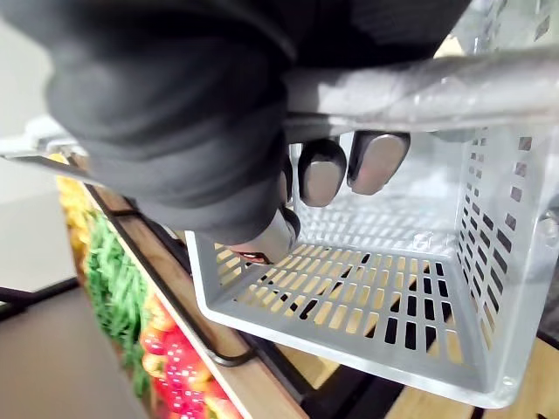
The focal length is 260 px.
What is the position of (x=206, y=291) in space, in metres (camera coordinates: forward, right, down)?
(0.309, -0.077, 0.084)

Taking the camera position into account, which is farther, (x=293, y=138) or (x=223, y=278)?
(x=223, y=278)

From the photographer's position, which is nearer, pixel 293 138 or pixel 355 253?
pixel 293 138

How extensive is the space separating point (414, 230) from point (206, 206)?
373 millimetres

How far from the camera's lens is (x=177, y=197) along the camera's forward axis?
61mm

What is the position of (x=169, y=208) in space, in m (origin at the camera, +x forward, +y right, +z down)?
(0.066, -0.026, -0.003)

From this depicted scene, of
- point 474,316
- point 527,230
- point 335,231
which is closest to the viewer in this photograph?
point 527,230

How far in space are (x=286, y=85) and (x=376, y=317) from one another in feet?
0.877

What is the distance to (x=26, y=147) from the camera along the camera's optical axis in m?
0.163

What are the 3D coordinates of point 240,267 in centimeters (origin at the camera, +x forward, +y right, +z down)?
(34.9, -4.2, 6.3)

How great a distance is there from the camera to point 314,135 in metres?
0.077

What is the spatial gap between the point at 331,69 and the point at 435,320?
26.5 centimetres

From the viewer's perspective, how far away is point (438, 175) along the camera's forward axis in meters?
0.334

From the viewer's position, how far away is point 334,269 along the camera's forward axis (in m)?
0.360

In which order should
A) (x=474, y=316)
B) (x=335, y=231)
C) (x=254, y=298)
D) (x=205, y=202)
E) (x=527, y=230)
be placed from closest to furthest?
(x=205, y=202), (x=527, y=230), (x=474, y=316), (x=254, y=298), (x=335, y=231)

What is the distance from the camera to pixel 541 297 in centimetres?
14.4

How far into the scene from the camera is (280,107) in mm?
60

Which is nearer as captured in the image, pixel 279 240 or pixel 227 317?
pixel 279 240

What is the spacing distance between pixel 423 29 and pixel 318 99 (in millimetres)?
25

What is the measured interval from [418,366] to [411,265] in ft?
0.530

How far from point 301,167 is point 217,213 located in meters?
0.044

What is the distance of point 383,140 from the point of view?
8.5cm

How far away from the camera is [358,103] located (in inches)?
2.46
